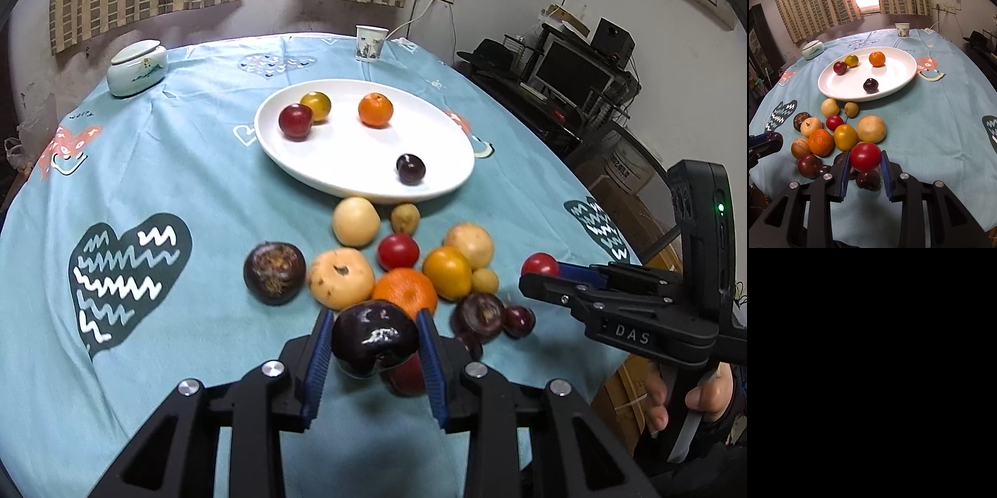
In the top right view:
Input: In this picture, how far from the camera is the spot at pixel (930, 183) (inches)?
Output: around 5.1 inches
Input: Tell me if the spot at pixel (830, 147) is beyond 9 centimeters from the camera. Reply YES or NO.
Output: YES
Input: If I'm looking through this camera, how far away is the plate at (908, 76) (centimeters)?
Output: around 22.8 centimeters
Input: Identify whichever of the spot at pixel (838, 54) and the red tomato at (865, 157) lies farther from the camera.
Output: the spot at pixel (838, 54)
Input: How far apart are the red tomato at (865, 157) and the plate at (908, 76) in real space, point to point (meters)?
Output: around 0.199 meters
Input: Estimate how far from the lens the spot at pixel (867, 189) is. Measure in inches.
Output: around 5.4 inches
